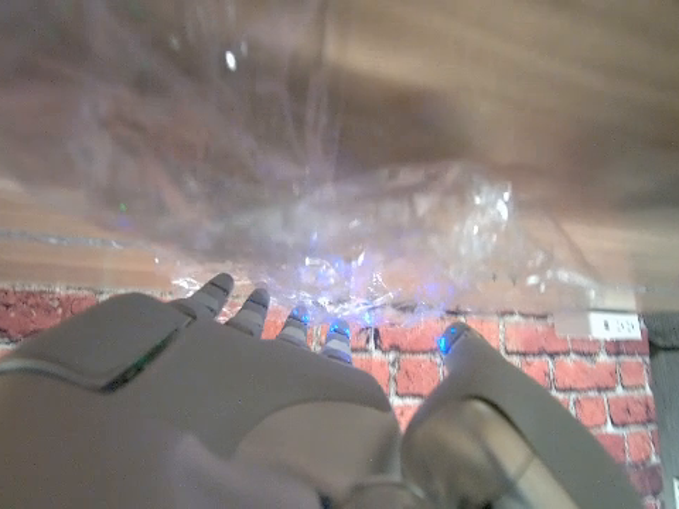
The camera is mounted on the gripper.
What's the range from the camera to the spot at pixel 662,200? The camera is separated from the spot at pixel 662,200 by 0.133 metres.
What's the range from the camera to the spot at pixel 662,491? The camera is separated from the spot at pixel 662,491 by 0.732 metres.
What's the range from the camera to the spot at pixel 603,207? The camera is separated from the spot at pixel 603,207 by 0.140 metres.
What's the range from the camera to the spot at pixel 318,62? The camera is separated from the spot at pixel 318,62 by 0.064 metres.
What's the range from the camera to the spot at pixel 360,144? The camera is separated from the spot at pixel 360,144 by 0.089 metres.
